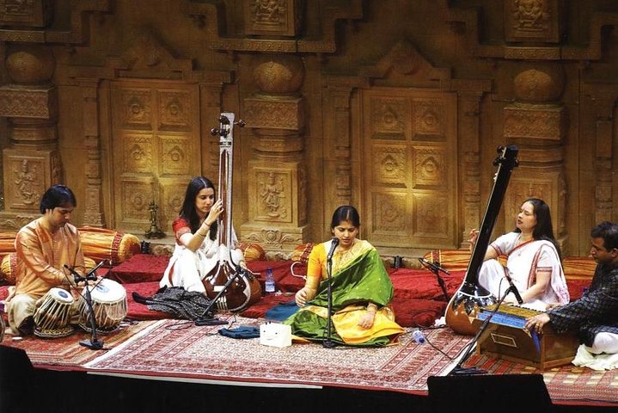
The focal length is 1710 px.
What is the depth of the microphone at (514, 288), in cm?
1130.9
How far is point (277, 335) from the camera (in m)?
12.133
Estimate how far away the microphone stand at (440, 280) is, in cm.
1265.6
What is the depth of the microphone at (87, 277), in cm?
1223.4
